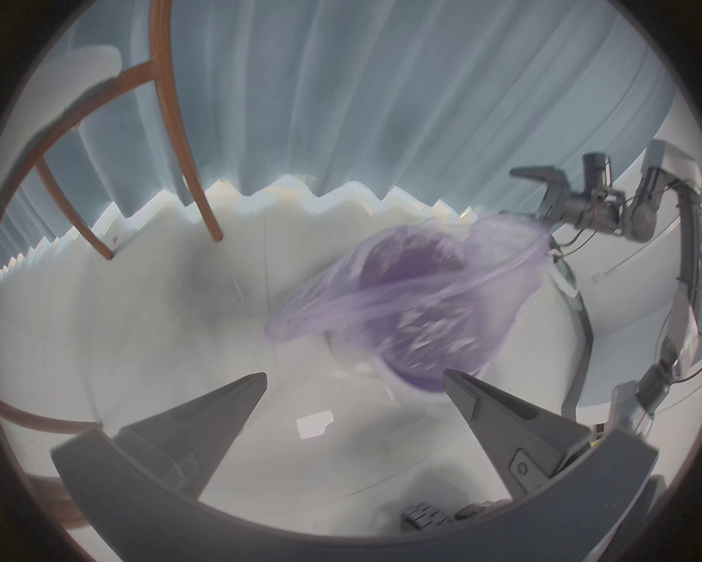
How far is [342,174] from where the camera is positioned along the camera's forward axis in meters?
0.511

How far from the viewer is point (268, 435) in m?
0.260

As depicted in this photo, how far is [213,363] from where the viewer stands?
0.288m

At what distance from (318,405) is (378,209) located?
59.4cm

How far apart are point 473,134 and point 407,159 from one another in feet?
0.726

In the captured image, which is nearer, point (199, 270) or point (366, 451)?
point (366, 451)

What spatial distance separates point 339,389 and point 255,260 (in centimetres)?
33.8

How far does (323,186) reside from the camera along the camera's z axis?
481 mm

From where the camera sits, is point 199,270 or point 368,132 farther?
point 368,132

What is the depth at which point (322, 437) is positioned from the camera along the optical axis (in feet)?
0.942

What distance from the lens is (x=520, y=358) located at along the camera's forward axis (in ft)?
1.835

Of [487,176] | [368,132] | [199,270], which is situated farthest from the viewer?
[487,176]

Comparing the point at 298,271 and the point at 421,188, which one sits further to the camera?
the point at 421,188

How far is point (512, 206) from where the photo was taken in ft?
2.543

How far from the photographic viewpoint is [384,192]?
0.563 metres

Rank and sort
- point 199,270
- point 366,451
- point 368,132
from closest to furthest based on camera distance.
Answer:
point 366,451 → point 199,270 → point 368,132

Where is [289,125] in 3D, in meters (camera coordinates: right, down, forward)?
(-0.148, -0.369, 0.355)

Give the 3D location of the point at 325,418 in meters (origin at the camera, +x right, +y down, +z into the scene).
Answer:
(-0.050, 0.257, 0.307)

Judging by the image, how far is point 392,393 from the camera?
0.377 metres

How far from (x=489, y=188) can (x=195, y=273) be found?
1.014m

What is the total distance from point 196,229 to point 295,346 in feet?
1.263

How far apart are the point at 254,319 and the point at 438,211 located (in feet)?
2.589

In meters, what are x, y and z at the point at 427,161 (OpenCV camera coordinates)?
(0.247, -0.390, 0.526)
